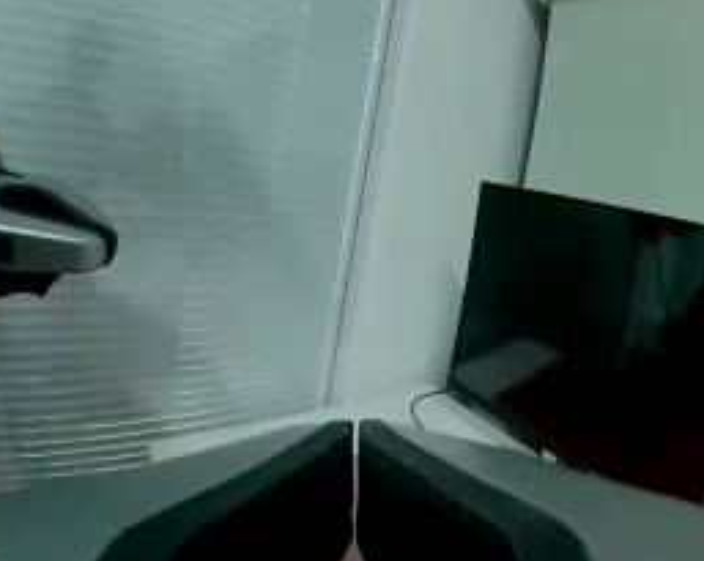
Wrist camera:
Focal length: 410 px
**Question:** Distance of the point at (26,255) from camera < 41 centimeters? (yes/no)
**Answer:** Yes

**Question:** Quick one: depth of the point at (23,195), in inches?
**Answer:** Approximately 9.7 inches

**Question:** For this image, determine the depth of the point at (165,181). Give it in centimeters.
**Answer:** Approximately 54.0 centimeters

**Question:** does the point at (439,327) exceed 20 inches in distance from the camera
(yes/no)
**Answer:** Yes

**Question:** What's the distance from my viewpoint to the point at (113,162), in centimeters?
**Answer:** Approximately 49.0 centimeters

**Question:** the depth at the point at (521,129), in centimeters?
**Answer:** Approximately 95.0 centimeters

